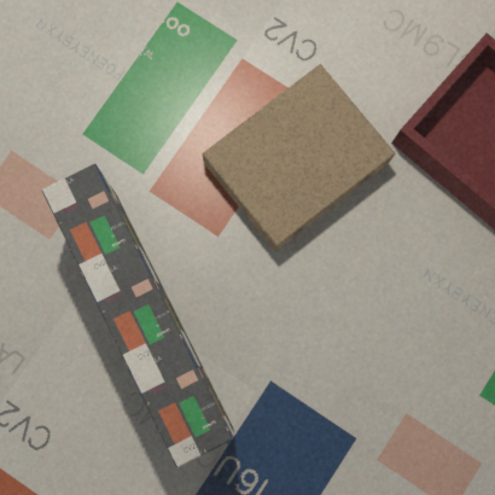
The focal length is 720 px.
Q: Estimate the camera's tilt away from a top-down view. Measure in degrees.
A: 10
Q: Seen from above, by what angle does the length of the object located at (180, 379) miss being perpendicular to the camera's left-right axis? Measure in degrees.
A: 31
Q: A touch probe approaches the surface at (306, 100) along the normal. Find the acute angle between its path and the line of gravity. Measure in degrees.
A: 0
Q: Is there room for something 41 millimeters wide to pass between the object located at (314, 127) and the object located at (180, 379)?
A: yep
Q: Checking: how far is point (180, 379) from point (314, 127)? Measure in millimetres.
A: 188
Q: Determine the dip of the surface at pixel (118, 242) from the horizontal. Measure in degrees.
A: 0
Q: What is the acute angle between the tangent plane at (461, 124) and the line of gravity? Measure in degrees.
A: 90
